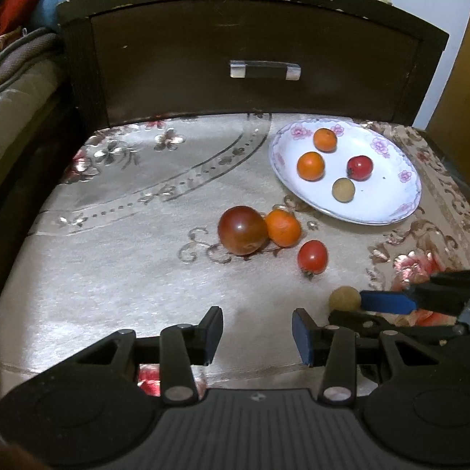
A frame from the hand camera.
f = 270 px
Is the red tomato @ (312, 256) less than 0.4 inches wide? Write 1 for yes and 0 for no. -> 0
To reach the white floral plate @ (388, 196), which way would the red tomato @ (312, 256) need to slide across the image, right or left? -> right
